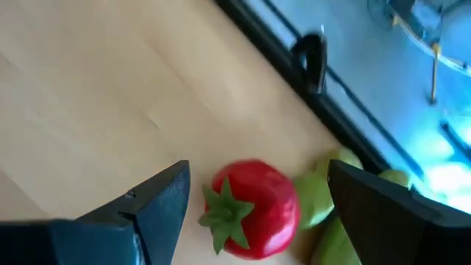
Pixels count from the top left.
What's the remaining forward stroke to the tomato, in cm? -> About 2.7 cm
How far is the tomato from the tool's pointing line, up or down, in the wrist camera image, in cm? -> Down: 4.3 cm
